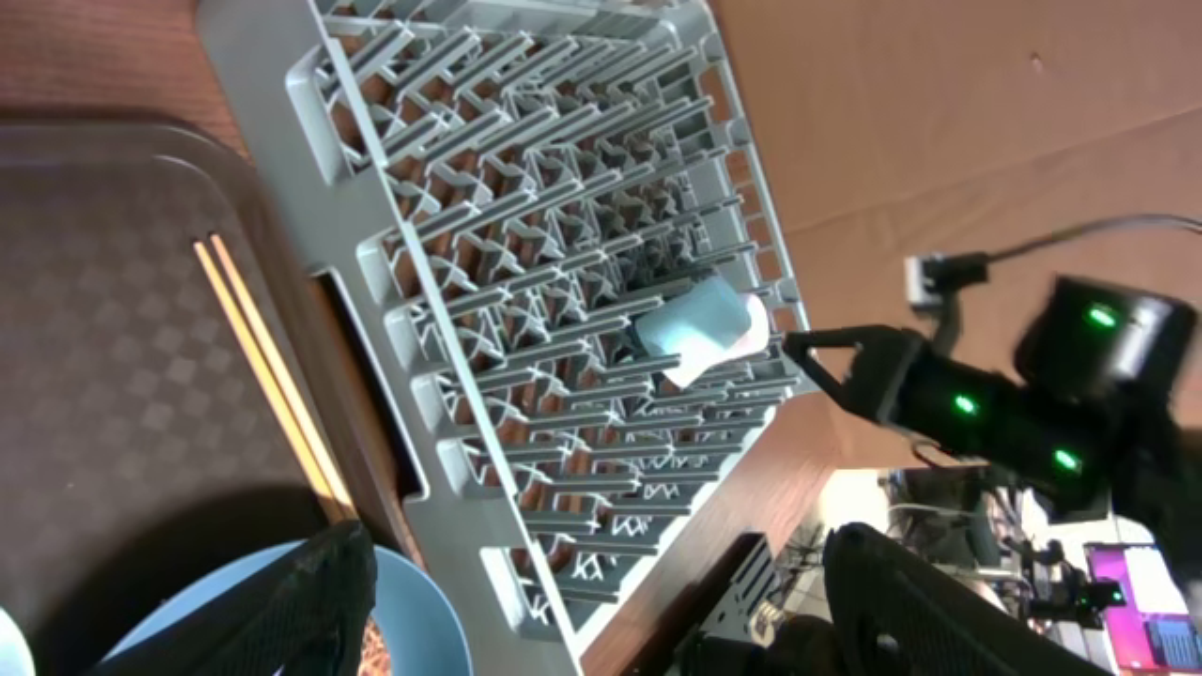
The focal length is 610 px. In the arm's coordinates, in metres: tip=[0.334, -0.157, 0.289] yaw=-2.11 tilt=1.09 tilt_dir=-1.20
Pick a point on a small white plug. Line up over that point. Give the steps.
Small white plug: at (924, 280)
Going straight down, the gripper lands at: (107, 538)
Offset right in the picture ≈ 0.355 m
Offset up in the picture ≈ 0.173 m
Picture right, in the arm's axes = (cos(yaw), sin(yaw)) = (cos(-2.11), sin(-2.11)) = (-0.513, -0.858)
Picture up, in the arm's axes = (-sin(yaw), cos(yaw)) = (0.858, -0.513)
Move = offset right · picture right + offset up · picture up = 0.355 · (-0.513, -0.858) + 0.173 · (0.858, -0.513) = (-0.034, -0.393) m
Goal = tip + move = (0.334, -0.157) + (-0.034, -0.393) = (0.300, -0.550) m
Distance to move = √((-0.034)² + (-0.393)²) = 0.394 m
Already lined up (within 0.02 m)? 0.394 ≥ 0.02, so no
